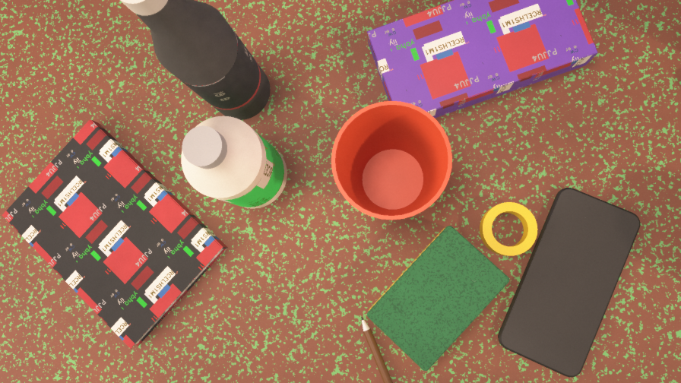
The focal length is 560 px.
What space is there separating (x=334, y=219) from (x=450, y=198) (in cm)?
11.3

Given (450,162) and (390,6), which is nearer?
(450,162)

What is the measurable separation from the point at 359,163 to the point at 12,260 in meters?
0.368

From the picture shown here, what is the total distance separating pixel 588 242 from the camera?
50.7 cm

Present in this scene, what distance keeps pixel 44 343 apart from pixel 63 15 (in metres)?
0.339

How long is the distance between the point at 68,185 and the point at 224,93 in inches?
8.01

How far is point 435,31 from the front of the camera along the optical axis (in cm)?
51.6

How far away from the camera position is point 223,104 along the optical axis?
504 millimetres

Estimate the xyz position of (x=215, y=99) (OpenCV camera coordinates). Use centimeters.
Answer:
(-10.9, -8.0, 48.9)

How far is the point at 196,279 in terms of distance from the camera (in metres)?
0.548

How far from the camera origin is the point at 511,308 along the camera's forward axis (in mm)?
508

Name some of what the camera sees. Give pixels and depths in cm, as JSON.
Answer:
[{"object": "book", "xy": [114, 233], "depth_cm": 54.6}, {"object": "phone", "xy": [568, 281], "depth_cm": 50.5}, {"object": "box", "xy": [478, 50], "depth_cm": 51.0}, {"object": "cup", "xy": [391, 160], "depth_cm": 53.8}]

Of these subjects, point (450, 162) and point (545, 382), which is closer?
point (450, 162)

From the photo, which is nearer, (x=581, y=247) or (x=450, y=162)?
(x=450, y=162)

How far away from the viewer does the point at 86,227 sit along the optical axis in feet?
1.802

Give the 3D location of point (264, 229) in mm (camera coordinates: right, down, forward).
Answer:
(-74, 37, 548)

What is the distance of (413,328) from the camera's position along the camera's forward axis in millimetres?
486

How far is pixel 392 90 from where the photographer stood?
1.687 feet
